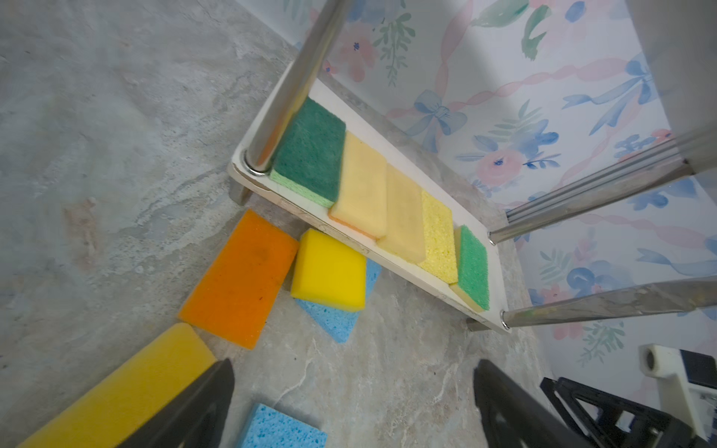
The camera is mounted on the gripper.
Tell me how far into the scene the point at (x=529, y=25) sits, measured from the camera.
approximately 0.449m
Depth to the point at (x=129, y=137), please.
approximately 0.243m
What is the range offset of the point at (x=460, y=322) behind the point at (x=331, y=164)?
approximately 0.190m
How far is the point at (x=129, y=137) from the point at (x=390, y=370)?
approximately 0.382m
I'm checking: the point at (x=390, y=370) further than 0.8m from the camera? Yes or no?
no
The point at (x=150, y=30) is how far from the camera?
approximately 0.297m
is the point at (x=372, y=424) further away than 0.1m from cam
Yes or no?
yes
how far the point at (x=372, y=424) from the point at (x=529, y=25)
approximately 0.646m
